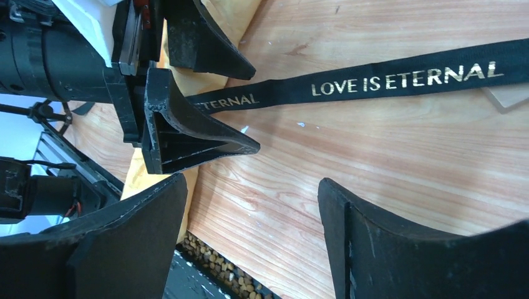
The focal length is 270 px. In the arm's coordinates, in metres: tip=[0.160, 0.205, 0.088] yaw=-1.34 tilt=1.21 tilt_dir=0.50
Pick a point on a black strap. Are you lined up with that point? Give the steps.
Black strap: at (491, 65)
Where the gripper would land if it went straight down: (311, 190)
Gap right in the picture ≈ 0.119 m
Gap up in the picture ≈ 0.058 m
Picture right, in the arm's axes = (cos(yaw), sin(yaw)) = (cos(-1.34), sin(-1.34)) = (0.229, -0.973)
Picture up, in the arm's axes = (-sin(yaw), cos(yaw)) = (0.973, 0.229)
Move = gap right × picture right + gap up × picture up = 0.119 × (0.229, -0.973) + 0.058 × (0.973, 0.229) = (0.084, -0.103) m
Goal = tip + move = (0.160, 0.205) + (0.084, -0.103) = (0.244, 0.102) m
Distance to move = √(0.084² + (-0.103)²) = 0.133 m
Lined up (within 0.02 m)? 0.133 ≥ 0.02, so no
